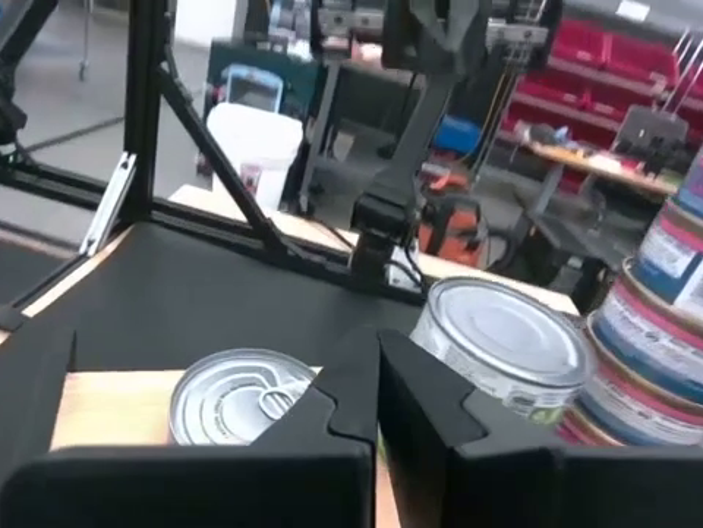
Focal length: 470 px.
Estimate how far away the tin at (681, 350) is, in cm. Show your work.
True size ≈ 3.7 cm
Endpoints: (663, 389), (695, 324)
Apparent size = sqrt((695 - 663)^2 + (389 - 324)^2) = 72 px
Distance = focal length * true size / apparent size = 470 * 3.7 / 72 = 24.2 cm
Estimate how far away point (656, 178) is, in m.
2.980
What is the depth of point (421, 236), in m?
2.269
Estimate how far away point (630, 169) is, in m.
3.007
